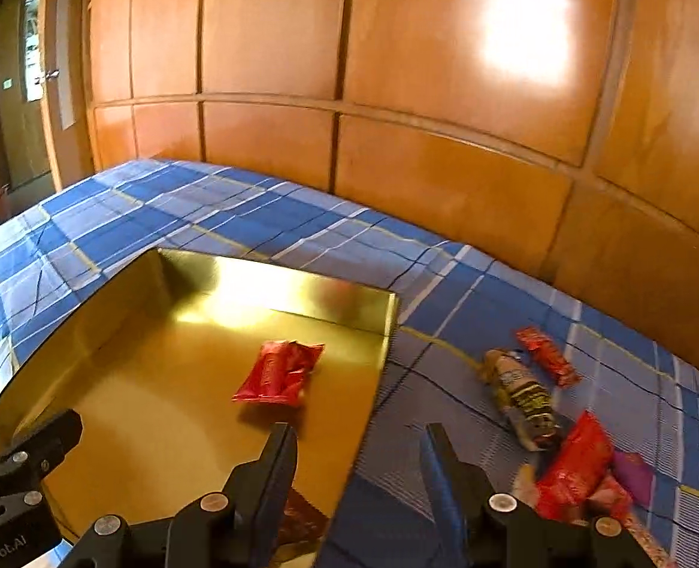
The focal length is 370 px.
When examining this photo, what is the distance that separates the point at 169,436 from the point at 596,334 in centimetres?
46.3

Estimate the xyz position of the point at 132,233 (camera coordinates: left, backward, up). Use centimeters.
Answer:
(33.1, -49.2, 8.7)

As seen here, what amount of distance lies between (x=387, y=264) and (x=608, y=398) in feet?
0.962

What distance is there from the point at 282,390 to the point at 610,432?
300 millimetres

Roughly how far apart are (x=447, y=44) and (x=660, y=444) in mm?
541

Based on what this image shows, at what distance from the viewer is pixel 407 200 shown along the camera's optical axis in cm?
56.1

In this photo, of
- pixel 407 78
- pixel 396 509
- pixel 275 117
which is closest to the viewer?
pixel 396 509

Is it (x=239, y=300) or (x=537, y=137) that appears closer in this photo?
(x=239, y=300)

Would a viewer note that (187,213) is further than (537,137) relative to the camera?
Yes

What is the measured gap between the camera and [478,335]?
0.347 meters

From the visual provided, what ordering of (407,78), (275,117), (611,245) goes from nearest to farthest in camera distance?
1. (611,245)
2. (407,78)
3. (275,117)

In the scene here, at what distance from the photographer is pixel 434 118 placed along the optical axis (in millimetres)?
474

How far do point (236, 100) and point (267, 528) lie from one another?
76.2cm

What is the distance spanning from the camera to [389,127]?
1.710ft

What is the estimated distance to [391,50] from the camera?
1.495ft

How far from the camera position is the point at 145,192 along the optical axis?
62.7 centimetres

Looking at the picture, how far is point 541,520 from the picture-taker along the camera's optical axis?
0.193 feet

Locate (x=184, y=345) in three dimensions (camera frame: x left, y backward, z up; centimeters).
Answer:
(15.2, -31.1, -5.3)

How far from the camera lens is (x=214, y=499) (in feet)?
0.223

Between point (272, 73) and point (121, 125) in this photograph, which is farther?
point (121, 125)

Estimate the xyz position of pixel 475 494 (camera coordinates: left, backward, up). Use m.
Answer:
(-0.030, -0.072, -0.048)

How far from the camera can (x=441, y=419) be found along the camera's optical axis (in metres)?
0.264

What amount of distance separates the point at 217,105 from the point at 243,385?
2.193ft
